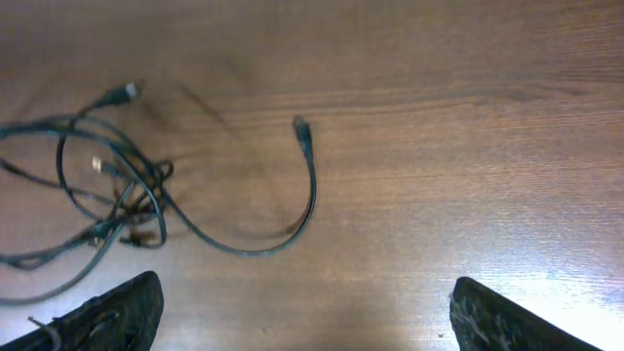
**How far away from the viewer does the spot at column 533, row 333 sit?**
62 mm

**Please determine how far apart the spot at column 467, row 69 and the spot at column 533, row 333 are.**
337 mm

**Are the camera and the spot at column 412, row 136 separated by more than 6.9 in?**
yes

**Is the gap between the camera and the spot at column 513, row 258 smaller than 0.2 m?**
no

